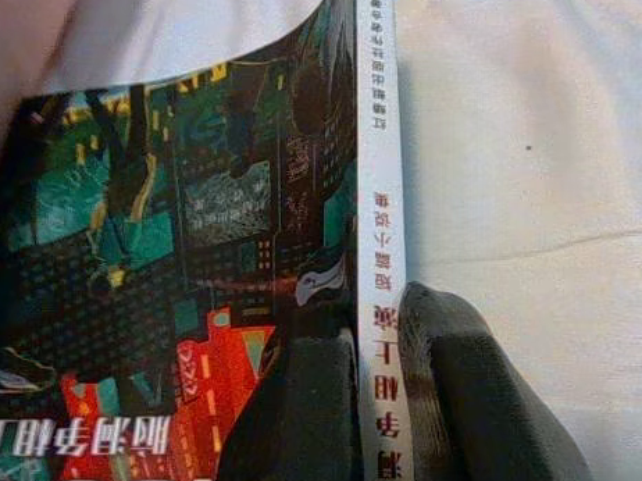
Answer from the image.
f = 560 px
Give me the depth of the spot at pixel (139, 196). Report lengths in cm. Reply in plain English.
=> The spot at pixel (139, 196) sits 17.4 cm from the camera.
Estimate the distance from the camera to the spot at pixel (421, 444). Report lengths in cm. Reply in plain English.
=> The scene depth at the spot at pixel (421, 444) is 7.5 cm.
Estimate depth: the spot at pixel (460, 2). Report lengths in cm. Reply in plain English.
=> The distance from the camera to the spot at pixel (460, 2) is 19.9 cm.
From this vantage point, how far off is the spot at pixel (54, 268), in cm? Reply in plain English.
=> Looking through the camera, the spot at pixel (54, 268) is about 16.8 cm away.
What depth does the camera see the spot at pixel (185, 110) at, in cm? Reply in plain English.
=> The camera is separated from the spot at pixel (185, 110) by 18.9 cm.
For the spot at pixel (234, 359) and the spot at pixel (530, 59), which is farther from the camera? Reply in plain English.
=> Of the spot at pixel (234, 359) and the spot at pixel (530, 59), the one sitting further away is the spot at pixel (530, 59).
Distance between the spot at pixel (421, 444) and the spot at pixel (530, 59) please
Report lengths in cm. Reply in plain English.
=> The spot at pixel (421, 444) and the spot at pixel (530, 59) sit about 14.1 cm from each other.
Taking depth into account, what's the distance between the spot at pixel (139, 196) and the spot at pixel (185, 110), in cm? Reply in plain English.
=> A straight line from the spot at pixel (139, 196) to the spot at pixel (185, 110) would be 3.4 cm long.
